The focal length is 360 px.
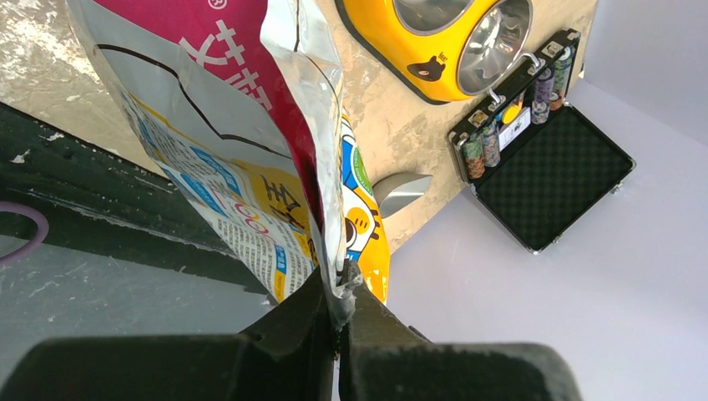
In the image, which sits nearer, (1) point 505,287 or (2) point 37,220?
(2) point 37,220

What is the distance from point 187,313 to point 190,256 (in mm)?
138

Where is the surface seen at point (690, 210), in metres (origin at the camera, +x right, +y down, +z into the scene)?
(0.698, 0.013, 0.747)

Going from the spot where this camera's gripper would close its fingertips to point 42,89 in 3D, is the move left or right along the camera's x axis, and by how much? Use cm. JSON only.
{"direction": "left", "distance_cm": 22.7}

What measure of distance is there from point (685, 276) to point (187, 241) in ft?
3.006

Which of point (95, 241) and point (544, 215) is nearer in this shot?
point (95, 241)

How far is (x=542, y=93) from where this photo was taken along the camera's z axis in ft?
2.323

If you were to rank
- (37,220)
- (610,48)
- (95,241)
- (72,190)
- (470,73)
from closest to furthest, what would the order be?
1. (37,220)
2. (72,190)
3. (95,241)
4. (470,73)
5. (610,48)

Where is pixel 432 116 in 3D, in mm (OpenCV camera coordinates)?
(121, -145, 598)

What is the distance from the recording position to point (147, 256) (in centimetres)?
42.5

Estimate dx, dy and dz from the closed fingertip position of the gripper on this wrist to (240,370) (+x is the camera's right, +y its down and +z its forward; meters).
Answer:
(-0.003, -0.009, -0.115)

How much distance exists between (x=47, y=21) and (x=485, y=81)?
1.660 feet

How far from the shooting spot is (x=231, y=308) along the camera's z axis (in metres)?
0.619

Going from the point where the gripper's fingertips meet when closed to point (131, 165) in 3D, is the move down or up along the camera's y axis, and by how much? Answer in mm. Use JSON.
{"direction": "up", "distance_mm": 61}

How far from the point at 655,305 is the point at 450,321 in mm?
411

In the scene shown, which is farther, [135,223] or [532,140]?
[532,140]

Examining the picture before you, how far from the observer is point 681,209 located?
753 millimetres

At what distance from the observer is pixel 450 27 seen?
410 mm

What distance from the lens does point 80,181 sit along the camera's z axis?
321 millimetres

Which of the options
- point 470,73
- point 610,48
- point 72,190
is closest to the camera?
point 72,190

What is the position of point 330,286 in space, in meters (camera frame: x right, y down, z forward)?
(-0.008, 0.023, 0.101)

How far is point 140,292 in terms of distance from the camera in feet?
1.503

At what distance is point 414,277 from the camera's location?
910 mm

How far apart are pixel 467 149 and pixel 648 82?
0.456 m

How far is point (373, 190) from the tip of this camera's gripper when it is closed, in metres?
0.497

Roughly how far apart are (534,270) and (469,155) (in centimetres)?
32.9

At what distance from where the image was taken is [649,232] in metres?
0.761
